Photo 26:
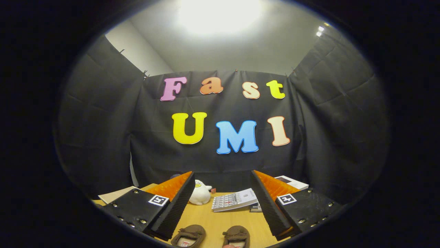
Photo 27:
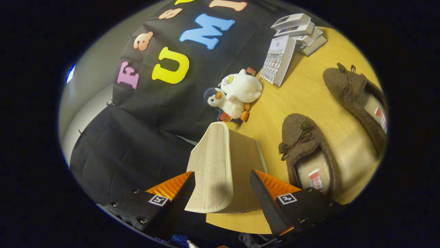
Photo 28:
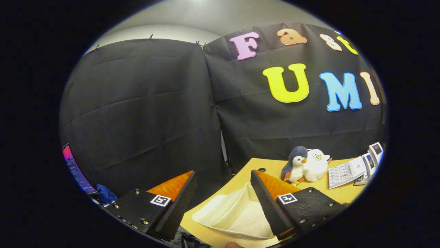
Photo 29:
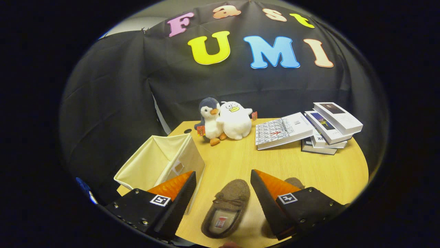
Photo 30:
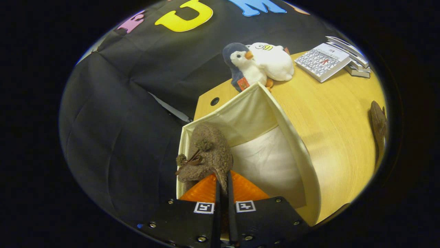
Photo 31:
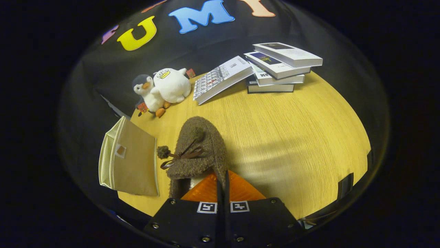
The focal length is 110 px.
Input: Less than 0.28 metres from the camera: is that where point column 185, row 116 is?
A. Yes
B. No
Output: B
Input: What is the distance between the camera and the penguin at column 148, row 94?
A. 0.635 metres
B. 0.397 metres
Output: B
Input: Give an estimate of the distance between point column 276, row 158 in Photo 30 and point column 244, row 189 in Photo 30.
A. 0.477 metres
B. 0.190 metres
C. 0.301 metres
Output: B
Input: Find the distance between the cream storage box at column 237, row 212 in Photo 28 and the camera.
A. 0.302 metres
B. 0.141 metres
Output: A
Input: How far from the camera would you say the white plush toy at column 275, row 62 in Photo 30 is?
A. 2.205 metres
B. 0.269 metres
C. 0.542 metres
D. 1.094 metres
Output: B
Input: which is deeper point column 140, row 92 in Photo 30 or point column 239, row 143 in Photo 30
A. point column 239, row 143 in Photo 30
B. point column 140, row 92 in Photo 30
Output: B
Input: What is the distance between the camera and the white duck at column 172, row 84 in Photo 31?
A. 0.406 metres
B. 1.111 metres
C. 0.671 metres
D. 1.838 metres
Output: A
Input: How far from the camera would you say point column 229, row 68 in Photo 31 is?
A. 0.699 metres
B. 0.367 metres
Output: B
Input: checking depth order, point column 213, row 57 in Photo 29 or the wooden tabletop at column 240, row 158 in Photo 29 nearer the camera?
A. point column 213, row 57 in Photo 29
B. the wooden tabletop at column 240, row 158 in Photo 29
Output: B
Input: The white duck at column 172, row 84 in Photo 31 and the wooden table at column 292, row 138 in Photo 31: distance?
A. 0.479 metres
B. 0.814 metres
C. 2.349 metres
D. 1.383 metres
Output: A
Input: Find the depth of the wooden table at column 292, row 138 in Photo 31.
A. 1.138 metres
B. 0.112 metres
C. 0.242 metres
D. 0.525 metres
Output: C
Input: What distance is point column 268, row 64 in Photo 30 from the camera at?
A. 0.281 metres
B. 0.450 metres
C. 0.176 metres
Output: A
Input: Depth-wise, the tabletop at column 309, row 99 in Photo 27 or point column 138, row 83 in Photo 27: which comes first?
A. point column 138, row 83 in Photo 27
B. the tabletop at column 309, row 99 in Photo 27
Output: B
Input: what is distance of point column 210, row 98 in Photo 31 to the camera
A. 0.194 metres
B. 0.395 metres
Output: B
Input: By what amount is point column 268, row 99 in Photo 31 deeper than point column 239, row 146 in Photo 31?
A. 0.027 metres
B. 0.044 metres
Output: B
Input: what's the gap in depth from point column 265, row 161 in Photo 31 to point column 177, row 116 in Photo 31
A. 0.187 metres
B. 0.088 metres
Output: A
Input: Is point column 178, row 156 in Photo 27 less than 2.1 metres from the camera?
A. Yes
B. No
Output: A
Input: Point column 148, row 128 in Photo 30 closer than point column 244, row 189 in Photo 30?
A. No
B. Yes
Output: A
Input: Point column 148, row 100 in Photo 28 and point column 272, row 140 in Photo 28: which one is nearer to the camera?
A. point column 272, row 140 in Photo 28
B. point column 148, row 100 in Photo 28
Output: B
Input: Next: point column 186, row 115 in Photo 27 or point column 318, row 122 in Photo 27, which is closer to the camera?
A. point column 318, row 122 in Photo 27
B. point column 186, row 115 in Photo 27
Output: A
